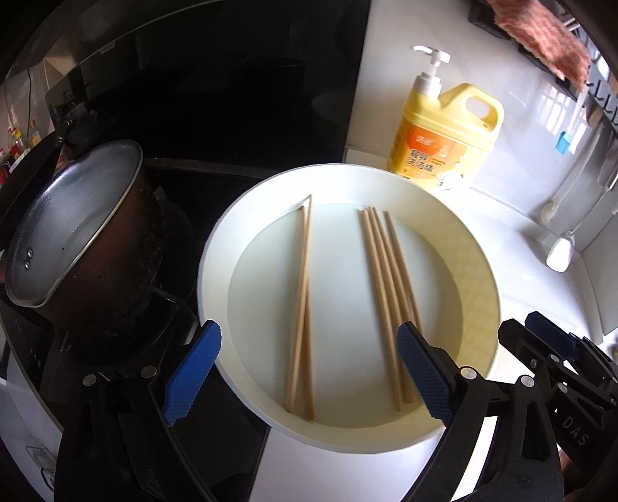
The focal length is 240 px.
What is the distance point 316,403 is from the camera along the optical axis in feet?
0.569

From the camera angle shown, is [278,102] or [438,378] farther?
[278,102]

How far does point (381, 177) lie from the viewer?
27.3cm

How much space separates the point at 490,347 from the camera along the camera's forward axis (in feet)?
0.528

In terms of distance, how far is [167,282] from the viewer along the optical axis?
20.3 cm

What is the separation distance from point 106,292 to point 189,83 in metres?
0.312

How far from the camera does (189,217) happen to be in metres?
0.305

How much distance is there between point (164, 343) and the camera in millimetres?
173

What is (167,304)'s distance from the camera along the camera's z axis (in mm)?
184

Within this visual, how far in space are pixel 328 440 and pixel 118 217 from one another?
0.204m

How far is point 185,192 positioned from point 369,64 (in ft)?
1.145

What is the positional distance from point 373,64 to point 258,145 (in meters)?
0.218

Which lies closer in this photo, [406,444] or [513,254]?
[406,444]

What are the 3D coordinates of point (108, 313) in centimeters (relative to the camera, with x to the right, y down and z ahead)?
(-16.2, 4.5, 13.7)

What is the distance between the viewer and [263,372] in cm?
18.5

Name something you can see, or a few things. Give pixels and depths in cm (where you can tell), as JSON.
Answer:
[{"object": "white round basin", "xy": [216, 247], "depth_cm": 19.8}, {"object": "dark pot", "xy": [77, 232]}, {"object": "yellow dish-soap pump bottle", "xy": [444, 131], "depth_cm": 23.0}]

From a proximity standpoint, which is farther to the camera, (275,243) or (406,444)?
(275,243)

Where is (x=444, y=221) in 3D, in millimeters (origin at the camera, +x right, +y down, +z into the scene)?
(166, -46, 256)
